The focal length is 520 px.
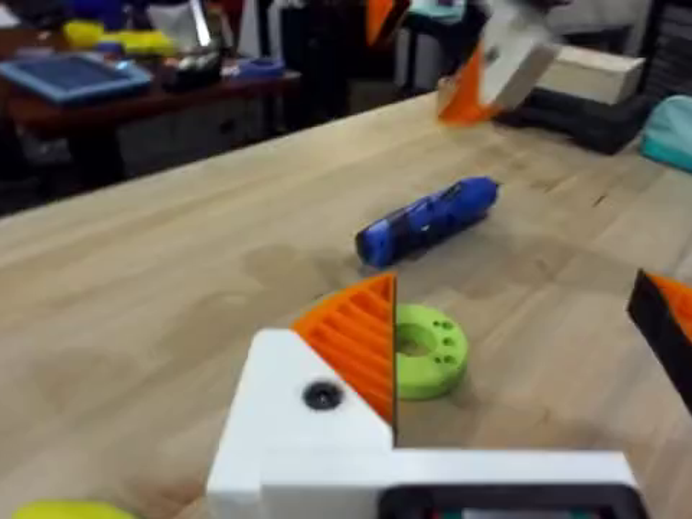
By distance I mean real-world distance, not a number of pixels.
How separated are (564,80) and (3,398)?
2.827 feet

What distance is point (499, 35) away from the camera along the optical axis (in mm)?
346

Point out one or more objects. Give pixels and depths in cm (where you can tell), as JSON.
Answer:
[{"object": "lime-green disc", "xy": [428, 351], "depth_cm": 40.6}, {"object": "yellow vegetable", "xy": [68, 511]}, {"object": "blue screwdriver", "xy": [426, 221], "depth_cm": 52.3}]

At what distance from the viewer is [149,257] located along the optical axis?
0.52 metres

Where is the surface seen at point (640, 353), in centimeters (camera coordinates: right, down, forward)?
(24.6, 7.9, 41.8)

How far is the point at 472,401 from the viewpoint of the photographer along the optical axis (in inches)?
14.63

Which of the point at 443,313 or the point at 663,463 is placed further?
the point at 443,313

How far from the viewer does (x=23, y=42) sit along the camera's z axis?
169.0 centimetres

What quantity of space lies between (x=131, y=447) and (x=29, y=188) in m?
2.37

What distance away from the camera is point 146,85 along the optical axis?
134.4 cm

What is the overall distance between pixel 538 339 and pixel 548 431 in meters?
0.10

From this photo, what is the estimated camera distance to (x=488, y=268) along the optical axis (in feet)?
1.69

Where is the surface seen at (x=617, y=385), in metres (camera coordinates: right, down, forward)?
(0.210, 0.097, 0.388)

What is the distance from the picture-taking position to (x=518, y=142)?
0.82 metres

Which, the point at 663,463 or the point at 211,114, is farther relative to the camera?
the point at 211,114

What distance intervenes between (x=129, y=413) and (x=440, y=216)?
0.33m

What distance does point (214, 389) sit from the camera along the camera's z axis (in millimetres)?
376

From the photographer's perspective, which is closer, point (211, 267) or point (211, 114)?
point (211, 267)
